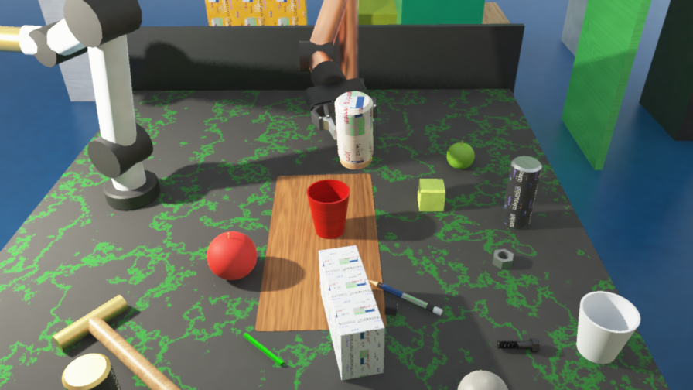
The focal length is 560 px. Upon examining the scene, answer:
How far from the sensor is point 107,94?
39.08 inches

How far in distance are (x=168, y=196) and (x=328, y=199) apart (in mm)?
355

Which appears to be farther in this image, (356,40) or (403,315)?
(356,40)

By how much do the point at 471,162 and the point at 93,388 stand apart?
0.858 m

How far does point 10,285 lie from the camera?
95.5cm

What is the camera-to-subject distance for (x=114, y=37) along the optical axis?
3.047ft

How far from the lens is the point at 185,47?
153.5 cm

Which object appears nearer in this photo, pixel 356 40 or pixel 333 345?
pixel 333 345

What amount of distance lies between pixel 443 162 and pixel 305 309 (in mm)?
531

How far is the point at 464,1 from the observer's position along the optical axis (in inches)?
89.21

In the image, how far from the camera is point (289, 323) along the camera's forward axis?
87.4 centimetres

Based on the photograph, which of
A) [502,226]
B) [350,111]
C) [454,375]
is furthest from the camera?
[502,226]

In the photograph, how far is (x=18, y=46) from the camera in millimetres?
1217

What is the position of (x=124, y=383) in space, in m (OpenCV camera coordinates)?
(-0.314, 0.266, 0.788)

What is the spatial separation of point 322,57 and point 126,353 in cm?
67.3

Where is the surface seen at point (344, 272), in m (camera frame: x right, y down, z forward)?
(-0.003, 0.116, 0.831)

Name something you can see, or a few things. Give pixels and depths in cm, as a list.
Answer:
- box (351, 313): 76.3 cm
- cube (431, 195): 108.8 cm
- jar (354, 129): 97.4 cm
- cup (609, 317): 82.3 cm

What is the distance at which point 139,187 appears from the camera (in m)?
1.134
